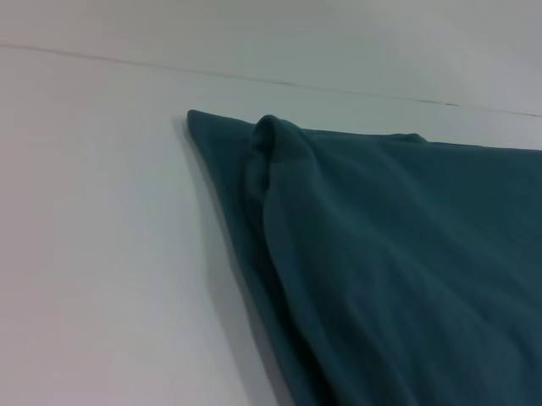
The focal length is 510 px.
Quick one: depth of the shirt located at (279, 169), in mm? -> The distance between the lens and the shirt located at (279, 169) is 286 mm.
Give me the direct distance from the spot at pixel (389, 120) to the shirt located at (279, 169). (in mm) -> The segment joining the spot at pixel (389, 120) and the shirt located at (279, 169) has a length of 178 mm.
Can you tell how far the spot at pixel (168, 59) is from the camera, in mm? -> The spot at pixel (168, 59) sits 384 mm from the camera.
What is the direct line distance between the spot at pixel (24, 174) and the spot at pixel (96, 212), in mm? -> The estimated distance from the spot at pixel (96, 212) to the spot at pixel (24, 174) is 41 mm.
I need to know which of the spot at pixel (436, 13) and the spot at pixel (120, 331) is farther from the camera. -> For the spot at pixel (436, 13) versus the spot at pixel (120, 331), the deeper object is the spot at pixel (436, 13).
